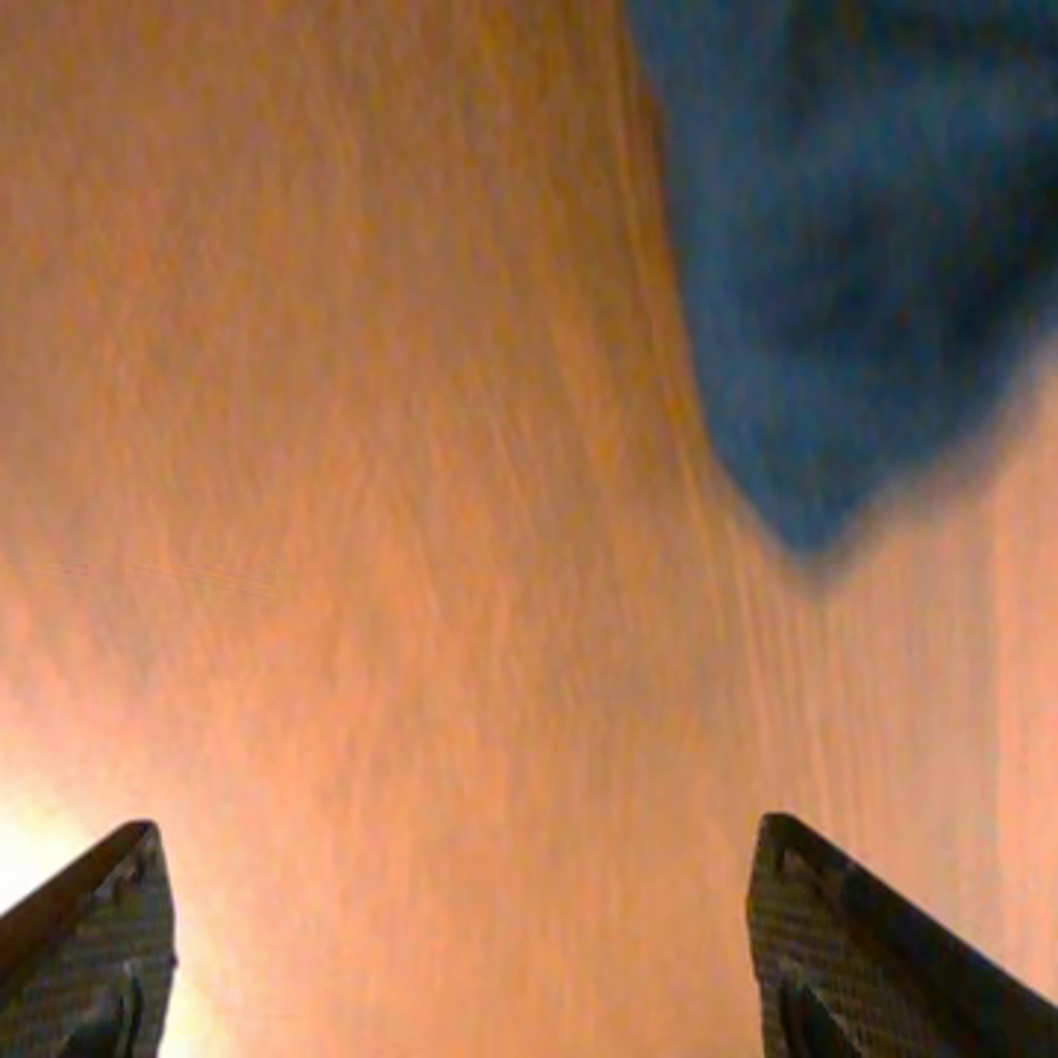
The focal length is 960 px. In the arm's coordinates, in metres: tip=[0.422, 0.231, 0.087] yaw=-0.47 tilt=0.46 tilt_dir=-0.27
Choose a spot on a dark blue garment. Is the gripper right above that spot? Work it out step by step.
Dark blue garment: at (956, 163)
Where the gripper would land: (227, 526)
Gap right in the image ≈ 0.181 m
Gap up in the image ≈ 0.067 m
Image right, in the arm's axes = (cos(yaw), sin(yaw)) = (cos(-0.47), sin(-0.47)) = (0.892, -0.453)
Image up, in the arm's axes = (-sin(yaw), cos(yaw)) = (0.453, 0.892)
Move = gap right × image right + gap up × image up = 0.181 × (0.892, -0.453) + 0.067 × (0.453, 0.892) = (0.192, -0.022) m
New position = tip + move = (0.422, 0.231) + (0.192, -0.022) = (0.614, 0.209) m
Length of the move = √(0.192² + (-0.022)²) = 0.193 m
Lined up (within 0.02 m)? 0.193 ≥ 0.02, so no
